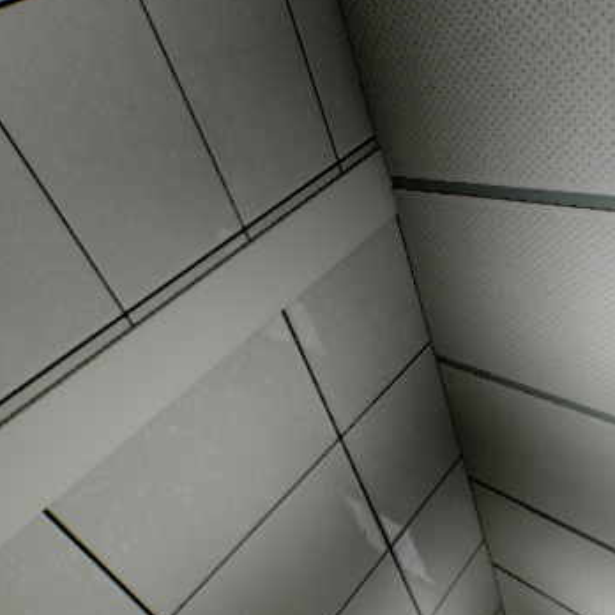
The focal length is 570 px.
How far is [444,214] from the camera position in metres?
2.22

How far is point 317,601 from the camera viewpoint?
271 cm

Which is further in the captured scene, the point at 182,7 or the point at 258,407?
the point at 258,407

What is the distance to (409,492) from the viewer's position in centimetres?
304

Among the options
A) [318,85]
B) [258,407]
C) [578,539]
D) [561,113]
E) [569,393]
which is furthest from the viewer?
[578,539]

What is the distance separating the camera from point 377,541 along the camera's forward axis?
2.94m

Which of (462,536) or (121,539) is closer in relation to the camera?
(121,539)

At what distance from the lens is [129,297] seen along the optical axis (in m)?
1.72

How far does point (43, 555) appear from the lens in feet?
5.70

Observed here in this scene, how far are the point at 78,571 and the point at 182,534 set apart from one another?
0.37 m

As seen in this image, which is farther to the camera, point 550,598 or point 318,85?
point 550,598

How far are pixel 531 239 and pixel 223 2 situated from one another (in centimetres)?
127

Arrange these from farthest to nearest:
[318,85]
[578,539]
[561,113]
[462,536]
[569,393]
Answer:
[462,536] → [578,539] → [569,393] → [318,85] → [561,113]

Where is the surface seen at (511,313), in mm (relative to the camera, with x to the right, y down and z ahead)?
(843, 27, 2283)

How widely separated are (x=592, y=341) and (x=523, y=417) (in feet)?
2.33

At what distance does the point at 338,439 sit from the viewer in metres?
2.54

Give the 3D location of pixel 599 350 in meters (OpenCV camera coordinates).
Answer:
(1.10, 0.16, 2.06)

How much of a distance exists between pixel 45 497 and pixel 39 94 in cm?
110

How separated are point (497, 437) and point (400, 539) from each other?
0.79m

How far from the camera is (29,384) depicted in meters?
1.59

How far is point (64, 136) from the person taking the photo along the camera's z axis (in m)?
1.51

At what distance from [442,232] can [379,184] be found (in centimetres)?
32

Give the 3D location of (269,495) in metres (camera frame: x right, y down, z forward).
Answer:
(-0.15, 0.77, 2.33)
